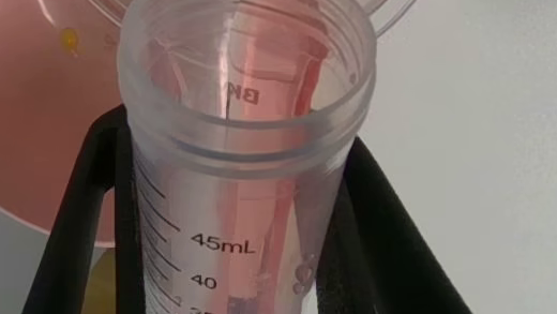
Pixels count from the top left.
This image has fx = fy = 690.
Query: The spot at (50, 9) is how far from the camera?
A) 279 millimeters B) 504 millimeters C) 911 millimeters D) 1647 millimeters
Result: A
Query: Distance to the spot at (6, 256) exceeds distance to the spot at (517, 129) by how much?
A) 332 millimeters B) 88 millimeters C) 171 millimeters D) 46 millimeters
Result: A
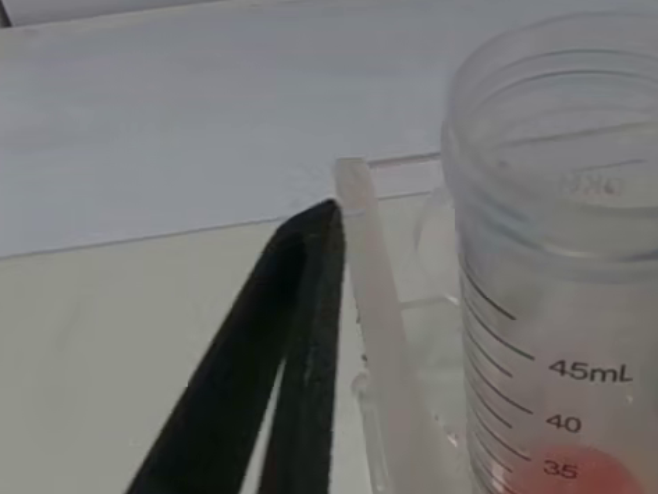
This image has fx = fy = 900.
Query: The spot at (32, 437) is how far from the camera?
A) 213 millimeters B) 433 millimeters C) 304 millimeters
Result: A
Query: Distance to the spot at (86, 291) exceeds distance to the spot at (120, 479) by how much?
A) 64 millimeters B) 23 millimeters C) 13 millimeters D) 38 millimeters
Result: D
